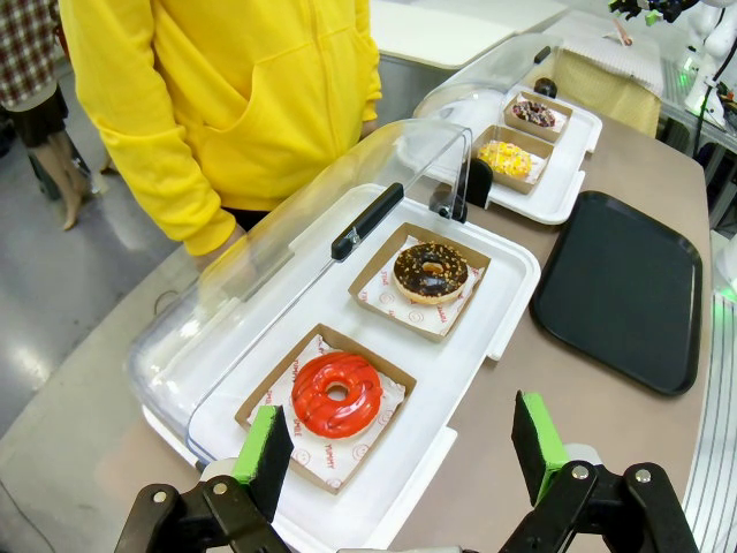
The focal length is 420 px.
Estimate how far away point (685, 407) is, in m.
0.413
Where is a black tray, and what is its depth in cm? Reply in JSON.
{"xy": [617, 294], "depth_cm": 52.9}
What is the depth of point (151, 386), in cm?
41.4
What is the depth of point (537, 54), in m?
0.596
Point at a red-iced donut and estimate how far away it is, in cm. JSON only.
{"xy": [331, 417], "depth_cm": 38.4}
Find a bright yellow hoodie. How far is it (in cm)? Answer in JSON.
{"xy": [221, 100], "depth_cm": 47.1}
